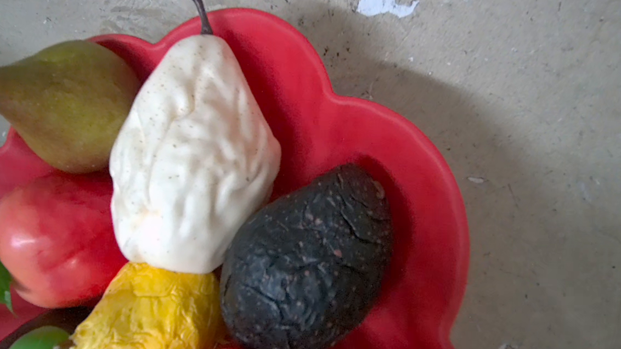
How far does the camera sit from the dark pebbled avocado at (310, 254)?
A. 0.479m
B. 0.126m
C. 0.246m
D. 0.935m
B
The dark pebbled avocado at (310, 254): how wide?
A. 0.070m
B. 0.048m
A
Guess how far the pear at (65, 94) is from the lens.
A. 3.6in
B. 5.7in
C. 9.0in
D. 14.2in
B
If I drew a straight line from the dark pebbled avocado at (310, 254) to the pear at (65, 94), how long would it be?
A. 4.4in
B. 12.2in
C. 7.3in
A
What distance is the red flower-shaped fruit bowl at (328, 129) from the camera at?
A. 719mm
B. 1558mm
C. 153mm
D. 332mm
C
